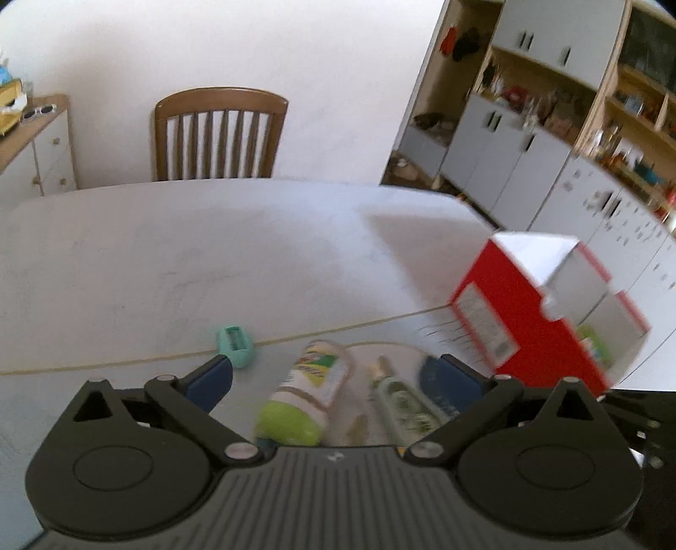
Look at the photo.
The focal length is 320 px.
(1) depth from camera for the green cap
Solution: It's about 18.4 cm away.
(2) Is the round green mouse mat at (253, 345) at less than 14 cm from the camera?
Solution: I don't see a round green mouse mat.
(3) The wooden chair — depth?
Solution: About 91.3 cm from the camera.
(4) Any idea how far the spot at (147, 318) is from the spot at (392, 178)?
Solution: It's about 255.1 cm.
